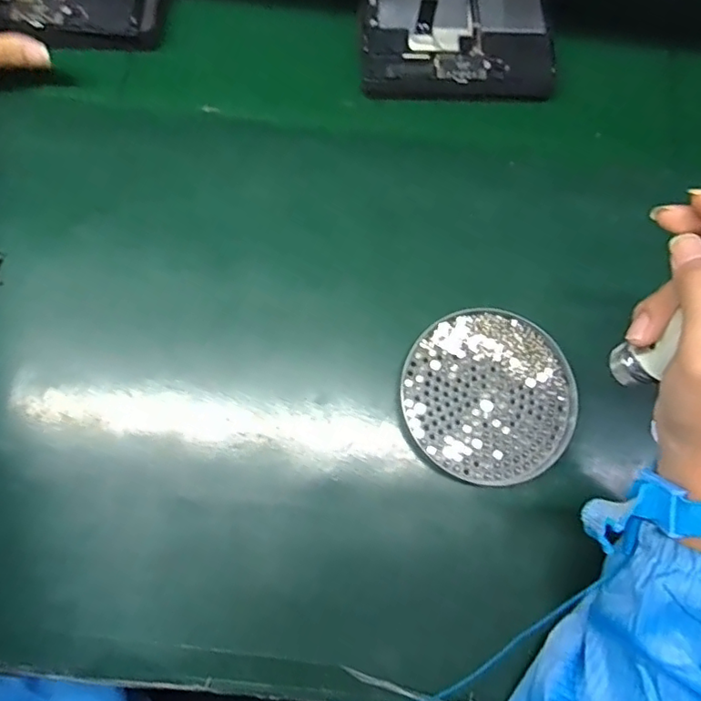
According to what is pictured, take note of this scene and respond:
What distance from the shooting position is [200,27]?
455 mm

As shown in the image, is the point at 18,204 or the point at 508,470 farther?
the point at 18,204

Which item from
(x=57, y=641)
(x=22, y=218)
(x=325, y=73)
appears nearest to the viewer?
(x=57, y=641)

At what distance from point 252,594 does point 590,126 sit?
0.428 m

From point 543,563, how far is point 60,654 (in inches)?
12.04

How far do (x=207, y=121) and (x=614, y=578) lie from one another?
418 mm

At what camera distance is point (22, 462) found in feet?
1.213

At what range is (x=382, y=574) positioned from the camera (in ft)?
1.241

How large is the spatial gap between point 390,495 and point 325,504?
0.146ft

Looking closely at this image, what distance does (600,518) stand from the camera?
10.86 inches

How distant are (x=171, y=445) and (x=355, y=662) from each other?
181 mm

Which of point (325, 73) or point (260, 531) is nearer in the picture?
point (260, 531)

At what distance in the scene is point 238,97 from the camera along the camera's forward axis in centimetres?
44.5

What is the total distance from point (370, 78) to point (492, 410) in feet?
0.871

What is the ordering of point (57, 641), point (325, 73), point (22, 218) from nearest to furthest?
1. point (57, 641)
2. point (22, 218)
3. point (325, 73)

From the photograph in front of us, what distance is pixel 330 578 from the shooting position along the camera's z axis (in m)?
0.376

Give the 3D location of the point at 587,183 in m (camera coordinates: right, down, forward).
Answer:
(0.183, -0.130, 0.433)

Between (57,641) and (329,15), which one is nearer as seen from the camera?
(57,641)

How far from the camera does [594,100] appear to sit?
45.1cm

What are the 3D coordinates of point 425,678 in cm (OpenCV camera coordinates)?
(4.6, 20.1, 35.7)

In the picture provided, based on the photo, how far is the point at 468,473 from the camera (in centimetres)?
37.2

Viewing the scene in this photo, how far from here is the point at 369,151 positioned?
440mm

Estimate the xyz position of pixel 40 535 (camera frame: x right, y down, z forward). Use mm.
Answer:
(-199, 118, 365)
